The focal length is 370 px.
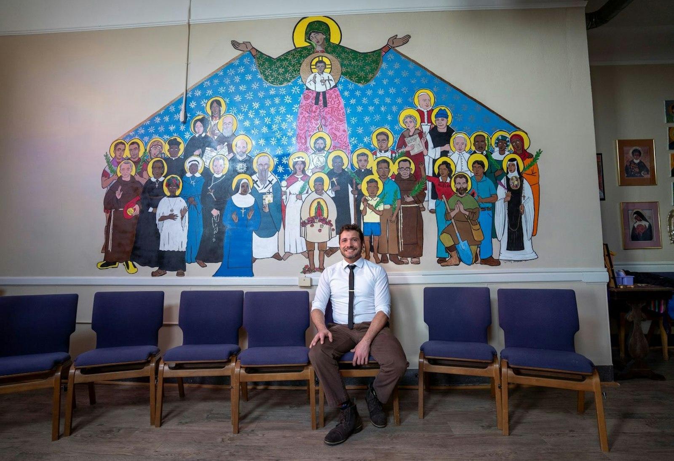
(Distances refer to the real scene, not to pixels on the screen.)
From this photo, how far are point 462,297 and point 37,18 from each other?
5484 mm

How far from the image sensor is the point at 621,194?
484 cm

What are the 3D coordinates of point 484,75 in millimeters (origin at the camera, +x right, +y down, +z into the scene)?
(1538, -1616, 3883)

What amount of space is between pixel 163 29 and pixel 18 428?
3.95 m

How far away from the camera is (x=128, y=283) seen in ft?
12.7

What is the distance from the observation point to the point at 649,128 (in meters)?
4.90

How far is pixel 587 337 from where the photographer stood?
3639 mm

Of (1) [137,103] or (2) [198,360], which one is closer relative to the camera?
(2) [198,360]

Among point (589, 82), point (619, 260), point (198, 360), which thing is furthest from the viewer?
point (619, 260)

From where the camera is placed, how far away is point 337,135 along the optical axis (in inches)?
152

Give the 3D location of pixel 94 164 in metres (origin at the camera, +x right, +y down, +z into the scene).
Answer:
(-2.63, -0.72, 4.04)

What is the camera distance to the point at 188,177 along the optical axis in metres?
3.91

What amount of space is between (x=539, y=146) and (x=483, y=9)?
158 cm

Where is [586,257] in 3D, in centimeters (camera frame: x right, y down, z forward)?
(248, 27, 369)

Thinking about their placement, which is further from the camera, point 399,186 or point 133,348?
point 399,186

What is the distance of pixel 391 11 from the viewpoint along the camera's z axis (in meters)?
3.96

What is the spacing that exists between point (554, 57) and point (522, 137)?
0.93 meters

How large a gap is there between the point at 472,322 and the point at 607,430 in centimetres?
116

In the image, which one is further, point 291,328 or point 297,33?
point 297,33

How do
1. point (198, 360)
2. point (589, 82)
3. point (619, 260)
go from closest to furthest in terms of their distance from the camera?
point (198, 360)
point (589, 82)
point (619, 260)

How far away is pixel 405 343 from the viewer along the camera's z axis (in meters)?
3.71

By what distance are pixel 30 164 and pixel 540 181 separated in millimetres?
5457

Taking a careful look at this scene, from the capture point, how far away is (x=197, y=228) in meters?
3.85
